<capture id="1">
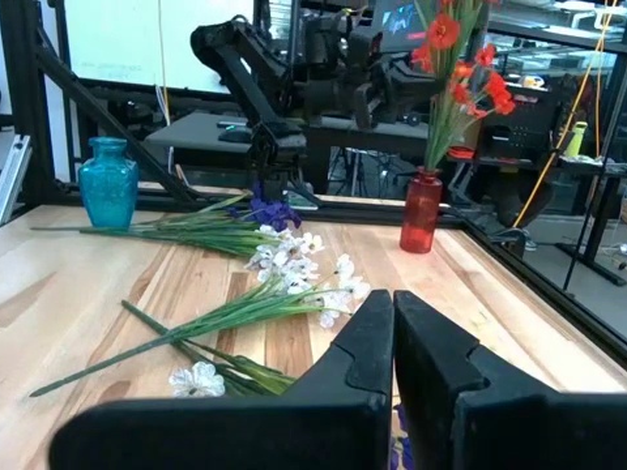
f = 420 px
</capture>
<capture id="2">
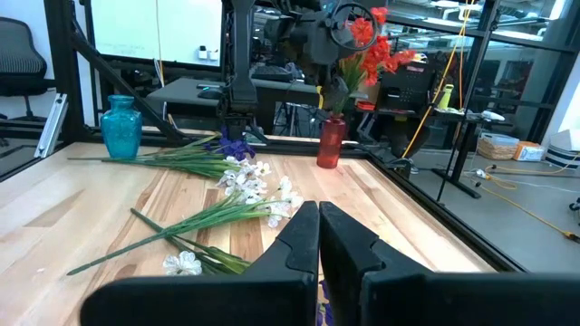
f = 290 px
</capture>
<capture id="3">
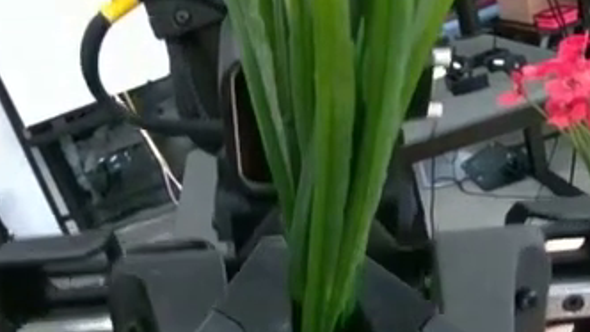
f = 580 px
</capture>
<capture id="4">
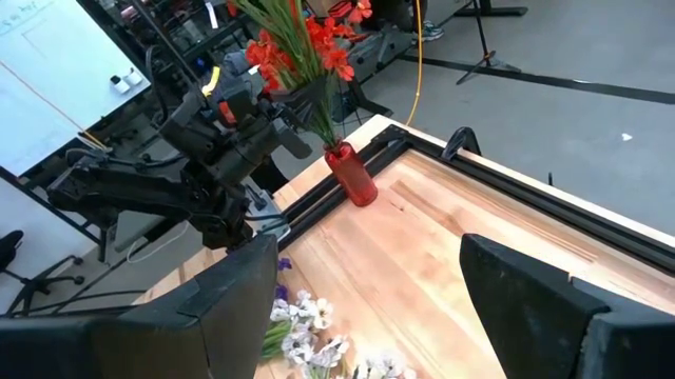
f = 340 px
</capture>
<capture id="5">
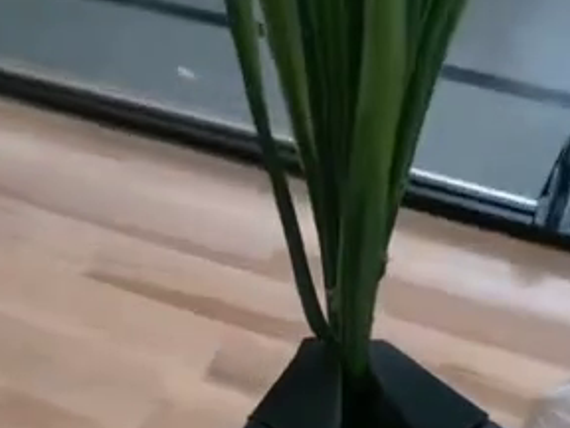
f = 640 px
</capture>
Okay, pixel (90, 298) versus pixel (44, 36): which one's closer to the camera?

It looks like pixel (90, 298) is nearer.

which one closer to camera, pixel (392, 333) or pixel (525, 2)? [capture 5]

pixel (392, 333)

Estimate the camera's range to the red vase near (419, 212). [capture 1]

Roughly 2ft from the viewpoint.

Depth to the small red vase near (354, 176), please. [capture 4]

Around 2ft.

